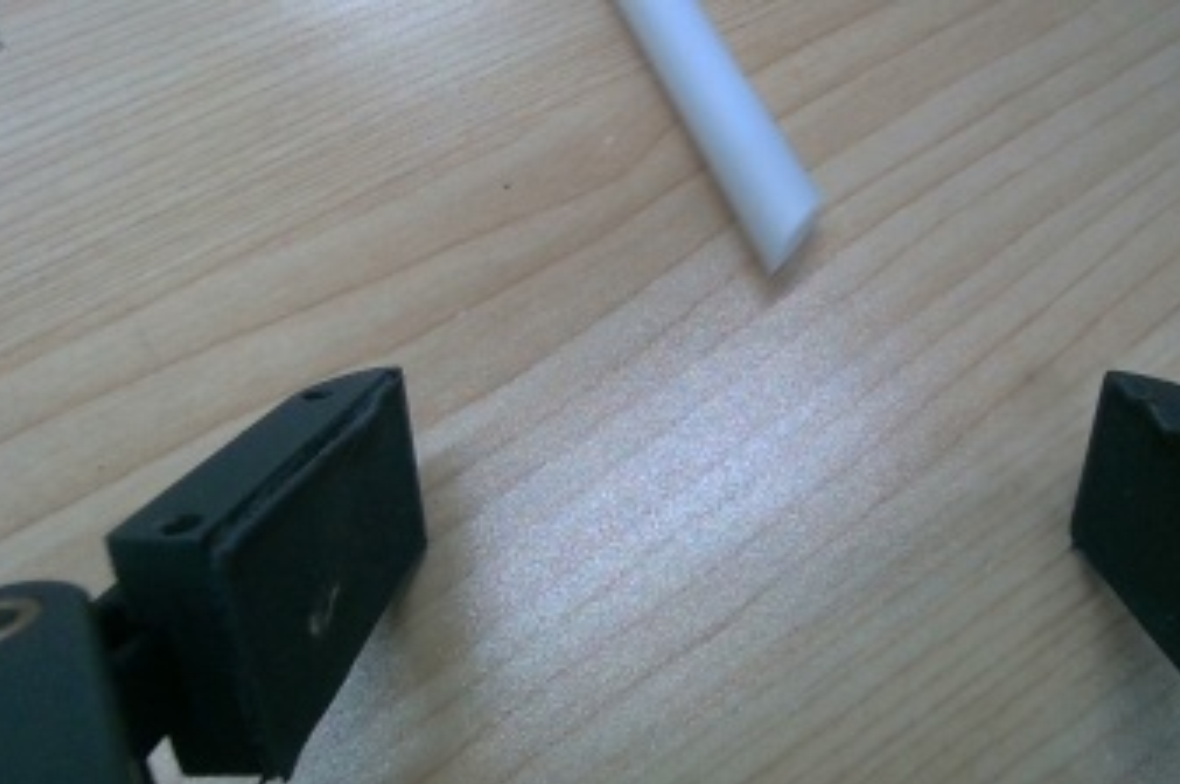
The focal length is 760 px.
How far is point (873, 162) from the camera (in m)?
0.127
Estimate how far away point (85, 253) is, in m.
0.117
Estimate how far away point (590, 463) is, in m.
0.105
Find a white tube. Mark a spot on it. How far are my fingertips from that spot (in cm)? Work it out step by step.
Where the fingertips would meet: pixel (767, 433), depth ~ 11.2 cm
White tube: pixel (768, 190), depth ~ 11.3 cm
Ahead = object depth - fingertip depth = 11.3 - 11.2 = 0.1 cm
Right of the fingertips ~ 0.0 cm
Down from the fingertips ~ -3.6 cm
Straight-line distance = sqrt(ahead**2 + right**2 + down**2) = sqrt(0.1**2 + 0.0**2 + (-3.6)**2) = 3.6 cm
